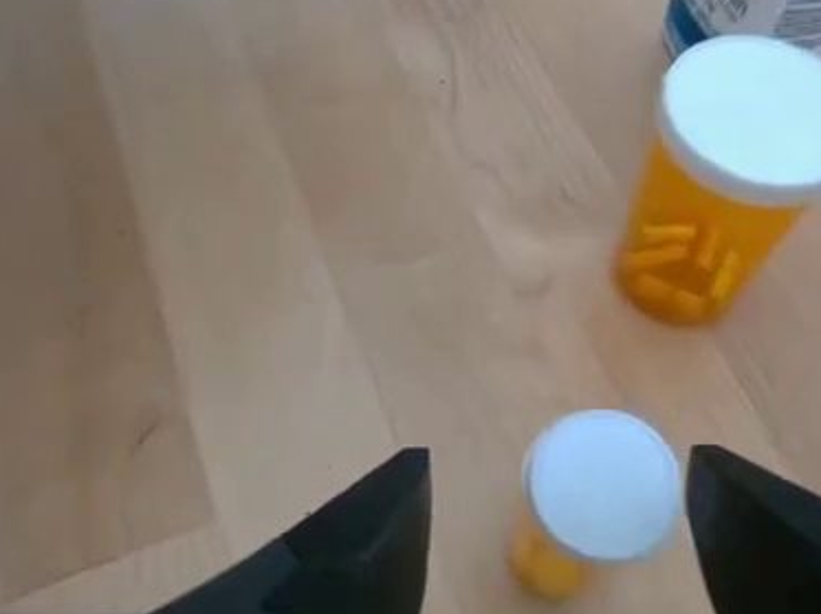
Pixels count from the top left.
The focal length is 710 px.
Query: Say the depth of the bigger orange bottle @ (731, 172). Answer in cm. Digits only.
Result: 14.4
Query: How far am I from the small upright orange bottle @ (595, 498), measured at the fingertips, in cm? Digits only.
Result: 1.0
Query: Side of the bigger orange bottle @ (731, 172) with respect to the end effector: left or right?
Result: right
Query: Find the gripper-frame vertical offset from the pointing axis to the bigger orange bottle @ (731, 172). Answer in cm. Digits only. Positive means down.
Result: -3.9
